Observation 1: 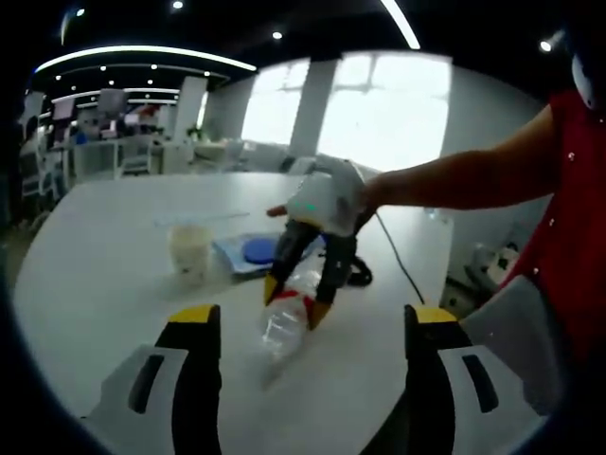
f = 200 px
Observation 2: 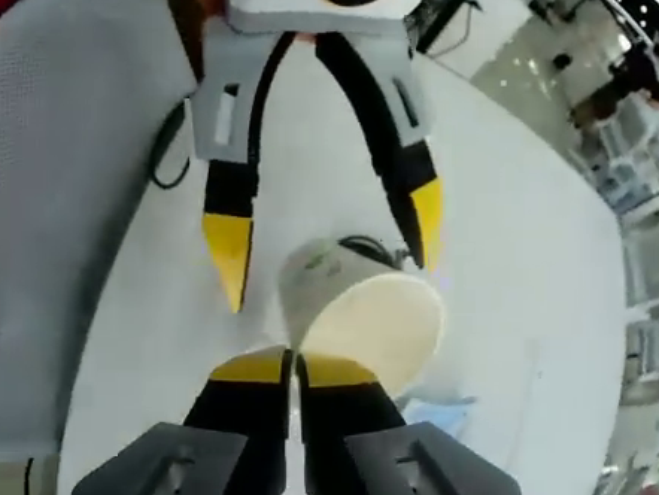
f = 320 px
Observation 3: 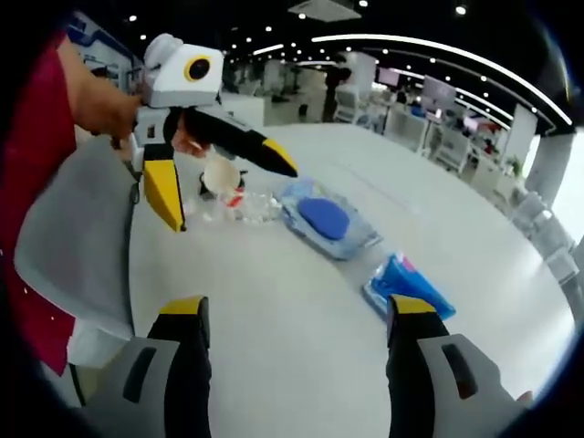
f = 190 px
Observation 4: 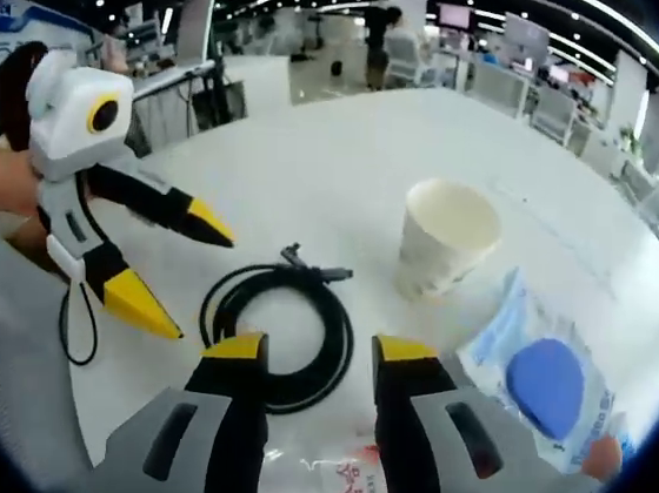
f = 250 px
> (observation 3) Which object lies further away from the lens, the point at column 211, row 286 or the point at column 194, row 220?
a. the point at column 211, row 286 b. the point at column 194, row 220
b. the point at column 194, row 220
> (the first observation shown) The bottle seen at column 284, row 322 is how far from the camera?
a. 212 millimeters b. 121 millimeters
a. 212 millimeters
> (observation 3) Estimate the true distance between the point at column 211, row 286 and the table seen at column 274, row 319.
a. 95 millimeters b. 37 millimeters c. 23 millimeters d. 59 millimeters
a. 95 millimeters
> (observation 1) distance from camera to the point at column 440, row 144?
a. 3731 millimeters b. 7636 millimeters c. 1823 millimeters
c. 1823 millimeters
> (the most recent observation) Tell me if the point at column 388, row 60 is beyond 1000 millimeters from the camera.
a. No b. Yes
b. Yes
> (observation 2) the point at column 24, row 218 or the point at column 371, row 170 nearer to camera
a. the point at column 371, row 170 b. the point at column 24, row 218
b. the point at column 24, row 218
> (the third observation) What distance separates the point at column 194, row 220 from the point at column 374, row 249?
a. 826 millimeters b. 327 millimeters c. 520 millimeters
b. 327 millimeters
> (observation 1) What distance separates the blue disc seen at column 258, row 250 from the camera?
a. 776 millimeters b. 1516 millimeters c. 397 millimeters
c. 397 millimeters
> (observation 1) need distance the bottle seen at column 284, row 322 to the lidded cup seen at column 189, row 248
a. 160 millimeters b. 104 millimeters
a. 160 millimeters
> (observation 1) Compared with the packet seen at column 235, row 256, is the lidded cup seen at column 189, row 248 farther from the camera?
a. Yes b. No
b. No
